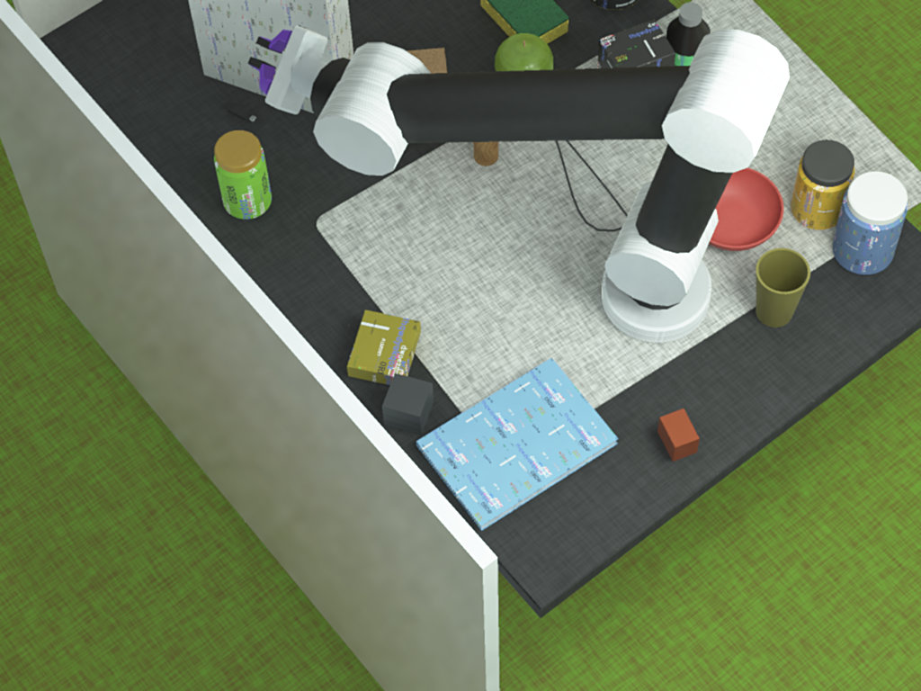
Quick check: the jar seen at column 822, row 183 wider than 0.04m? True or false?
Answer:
True
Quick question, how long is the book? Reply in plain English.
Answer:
About 0.20m.
